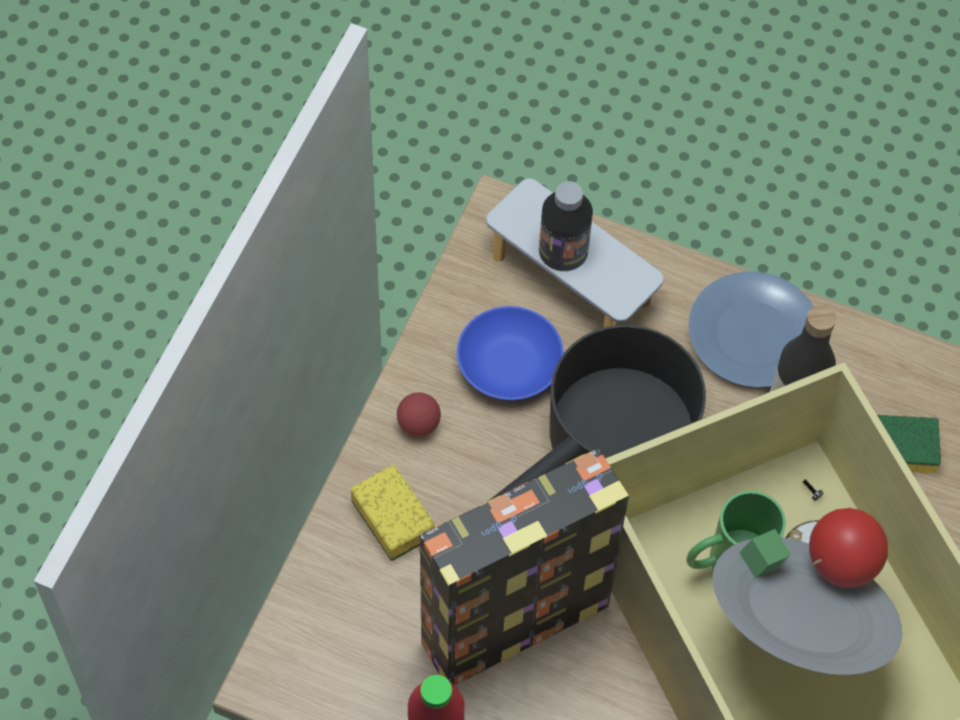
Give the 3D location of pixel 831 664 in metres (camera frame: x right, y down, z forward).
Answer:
(0.347, 0.300, 2.119)

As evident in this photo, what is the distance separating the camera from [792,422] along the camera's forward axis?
234.6cm

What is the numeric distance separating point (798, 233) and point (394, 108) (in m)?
0.668

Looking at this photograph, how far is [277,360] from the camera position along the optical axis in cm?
260.9

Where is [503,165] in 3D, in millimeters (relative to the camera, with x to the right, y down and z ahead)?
(37, -305, 3370)

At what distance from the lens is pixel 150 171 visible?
10.998 feet

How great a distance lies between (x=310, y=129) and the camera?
239.5 cm

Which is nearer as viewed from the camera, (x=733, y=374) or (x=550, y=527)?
(x=550, y=527)

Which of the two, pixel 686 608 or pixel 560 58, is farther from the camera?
pixel 560 58

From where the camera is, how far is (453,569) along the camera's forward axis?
204.1 centimetres

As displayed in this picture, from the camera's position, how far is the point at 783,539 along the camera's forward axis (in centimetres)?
226.0

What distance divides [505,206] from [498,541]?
1.842ft

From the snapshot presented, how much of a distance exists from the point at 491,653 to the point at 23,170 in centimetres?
144.3

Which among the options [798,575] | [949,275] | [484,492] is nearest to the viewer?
[798,575]

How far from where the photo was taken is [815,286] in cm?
327.3

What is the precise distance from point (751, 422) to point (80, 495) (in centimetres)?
117.4

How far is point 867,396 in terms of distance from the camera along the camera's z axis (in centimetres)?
246.0
